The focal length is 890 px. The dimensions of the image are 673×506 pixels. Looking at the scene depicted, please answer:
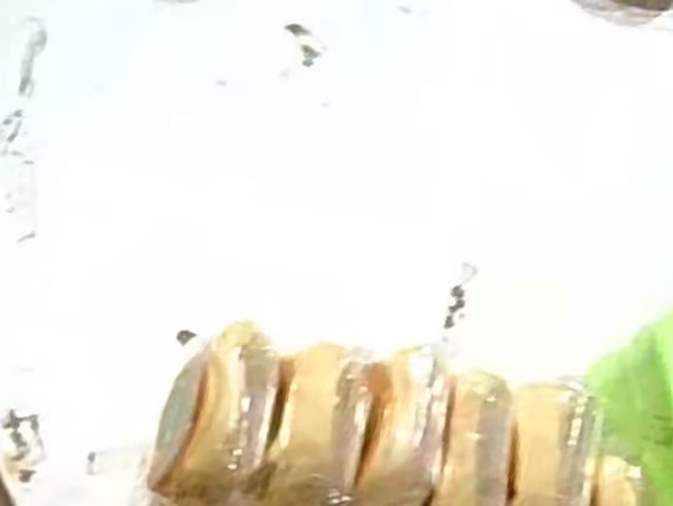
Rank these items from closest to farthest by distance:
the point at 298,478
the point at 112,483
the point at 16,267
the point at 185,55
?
1. the point at 298,478
2. the point at 112,483
3. the point at 16,267
4. the point at 185,55

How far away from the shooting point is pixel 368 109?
616 millimetres

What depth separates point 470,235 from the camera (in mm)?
571

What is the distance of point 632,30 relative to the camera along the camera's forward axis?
0.677 m

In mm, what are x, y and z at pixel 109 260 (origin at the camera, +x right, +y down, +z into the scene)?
(-140, 5, 545)

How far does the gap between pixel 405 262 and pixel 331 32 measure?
192 mm

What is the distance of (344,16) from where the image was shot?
653 millimetres

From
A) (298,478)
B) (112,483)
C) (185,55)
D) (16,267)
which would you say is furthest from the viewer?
(185,55)

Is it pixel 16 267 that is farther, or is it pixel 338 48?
pixel 338 48

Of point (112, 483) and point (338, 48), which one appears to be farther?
point (338, 48)

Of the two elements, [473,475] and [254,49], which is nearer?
[473,475]

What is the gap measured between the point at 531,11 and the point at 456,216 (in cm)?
19.3

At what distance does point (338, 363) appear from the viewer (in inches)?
16.91

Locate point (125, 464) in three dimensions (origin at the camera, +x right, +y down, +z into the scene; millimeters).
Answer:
(-116, 116, 489)

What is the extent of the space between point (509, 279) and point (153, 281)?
22.1 cm

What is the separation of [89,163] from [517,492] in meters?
0.341

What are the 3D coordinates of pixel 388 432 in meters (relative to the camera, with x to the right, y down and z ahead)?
(0.024, 0.085, 0.427)

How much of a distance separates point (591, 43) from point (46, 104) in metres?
0.399

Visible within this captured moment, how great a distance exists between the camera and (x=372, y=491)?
418 millimetres

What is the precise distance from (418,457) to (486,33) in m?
0.355

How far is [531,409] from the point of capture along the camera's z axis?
428 mm

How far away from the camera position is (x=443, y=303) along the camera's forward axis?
0.546 metres

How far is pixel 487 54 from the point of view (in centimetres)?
64.7
